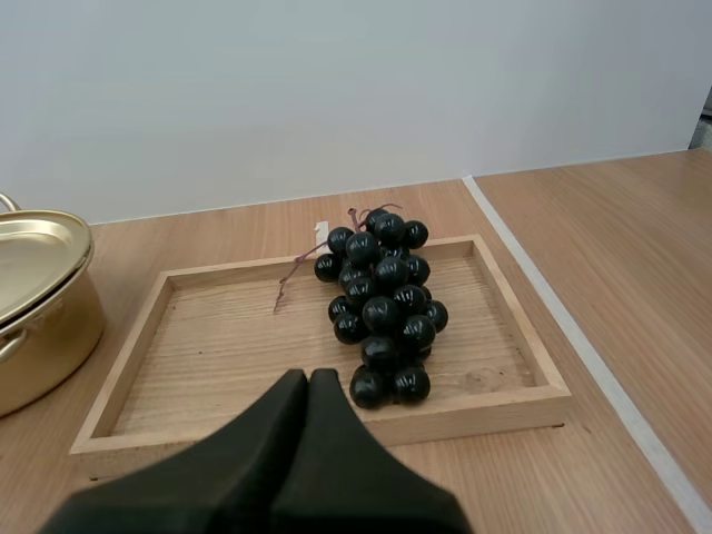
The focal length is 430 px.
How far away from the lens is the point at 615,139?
473 mm

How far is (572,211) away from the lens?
40.5 centimetres

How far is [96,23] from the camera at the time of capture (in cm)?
36.9

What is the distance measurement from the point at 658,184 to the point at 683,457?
1.038 ft

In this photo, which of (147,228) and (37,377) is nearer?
(37,377)

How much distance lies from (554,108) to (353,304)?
1.102ft

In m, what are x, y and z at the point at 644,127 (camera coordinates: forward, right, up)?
(0.468, 0.311, 0.156)

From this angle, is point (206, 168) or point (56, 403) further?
point (206, 168)

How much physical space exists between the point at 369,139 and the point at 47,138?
0.32m

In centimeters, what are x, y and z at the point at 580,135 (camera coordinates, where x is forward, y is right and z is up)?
(46.7, 23.9, 14.7)

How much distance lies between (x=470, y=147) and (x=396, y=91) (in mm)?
101

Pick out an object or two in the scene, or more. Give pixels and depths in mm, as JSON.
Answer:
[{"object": "wooden tray", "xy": [199, 345], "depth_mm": 299}]

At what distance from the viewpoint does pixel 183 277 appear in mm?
346

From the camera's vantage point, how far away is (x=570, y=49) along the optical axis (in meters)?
0.41

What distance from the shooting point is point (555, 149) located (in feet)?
1.55

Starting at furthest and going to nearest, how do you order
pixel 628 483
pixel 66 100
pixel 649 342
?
1. pixel 66 100
2. pixel 649 342
3. pixel 628 483

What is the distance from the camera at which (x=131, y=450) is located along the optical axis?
0.22m

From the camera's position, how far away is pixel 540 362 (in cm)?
24.2
